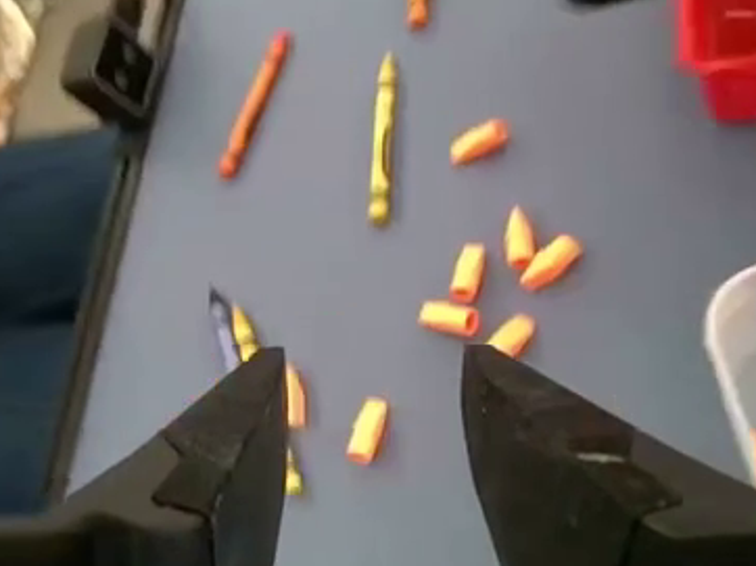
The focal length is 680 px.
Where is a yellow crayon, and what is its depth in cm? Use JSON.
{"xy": [379, 209], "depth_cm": 30.8}
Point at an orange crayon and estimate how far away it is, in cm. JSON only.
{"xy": [479, 143], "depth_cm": 29.6}
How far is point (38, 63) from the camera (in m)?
1.873
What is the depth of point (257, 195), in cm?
35.2
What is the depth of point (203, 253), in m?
0.355
